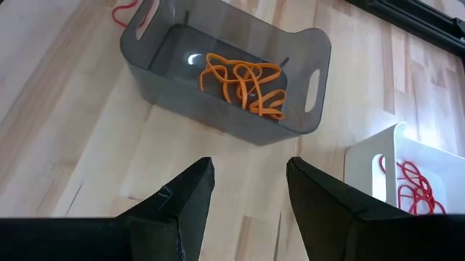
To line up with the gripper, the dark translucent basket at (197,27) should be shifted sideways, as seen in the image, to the right.
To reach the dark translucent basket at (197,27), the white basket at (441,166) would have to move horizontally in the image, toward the left.
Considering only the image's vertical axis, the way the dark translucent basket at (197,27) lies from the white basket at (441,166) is up.
